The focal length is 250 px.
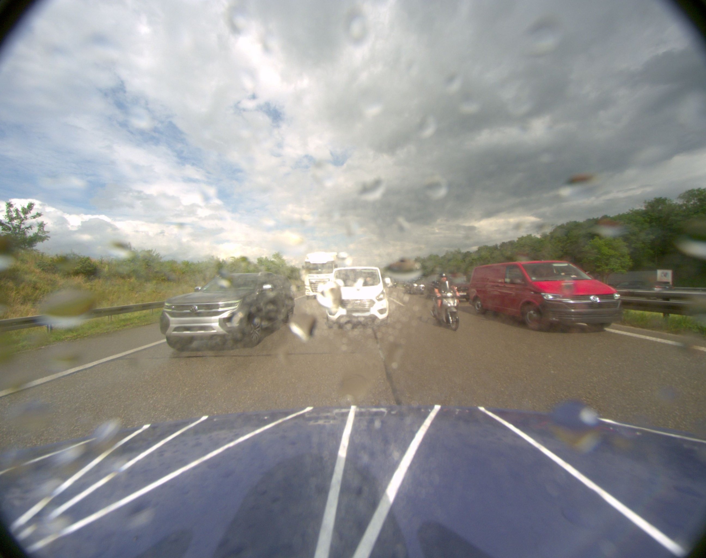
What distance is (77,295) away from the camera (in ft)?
45.0

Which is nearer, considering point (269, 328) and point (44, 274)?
point (269, 328)

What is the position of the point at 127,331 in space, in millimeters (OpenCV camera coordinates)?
(-8329, 1809, 9085)

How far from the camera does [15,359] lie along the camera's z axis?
5.98m

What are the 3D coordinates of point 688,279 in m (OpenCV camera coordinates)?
(69.83, -0.35, 51.74)

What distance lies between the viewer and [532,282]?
22.2ft

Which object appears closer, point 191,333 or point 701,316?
point 191,333

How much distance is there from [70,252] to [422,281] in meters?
24.6

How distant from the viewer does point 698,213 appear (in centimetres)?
4900

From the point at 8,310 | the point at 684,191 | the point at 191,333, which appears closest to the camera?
the point at 191,333

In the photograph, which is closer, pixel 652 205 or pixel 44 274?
pixel 44 274

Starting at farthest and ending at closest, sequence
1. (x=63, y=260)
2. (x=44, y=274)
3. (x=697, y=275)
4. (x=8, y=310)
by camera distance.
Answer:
(x=697, y=275) → (x=63, y=260) → (x=44, y=274) → (x=8, y=310)

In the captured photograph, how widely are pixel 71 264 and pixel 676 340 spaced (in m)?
26.7

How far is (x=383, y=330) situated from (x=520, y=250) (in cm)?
6025

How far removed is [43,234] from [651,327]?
29947 mm

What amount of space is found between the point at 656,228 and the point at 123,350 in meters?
103

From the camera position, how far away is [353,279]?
11124 mm

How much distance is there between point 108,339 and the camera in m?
7.83

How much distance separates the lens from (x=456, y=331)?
734 cm

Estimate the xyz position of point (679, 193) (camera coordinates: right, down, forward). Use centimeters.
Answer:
(7958, -2158, 6063)

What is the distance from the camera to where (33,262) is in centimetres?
1426

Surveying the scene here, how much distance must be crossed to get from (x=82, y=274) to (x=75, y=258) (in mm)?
1036

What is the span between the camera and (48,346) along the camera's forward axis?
681 cm
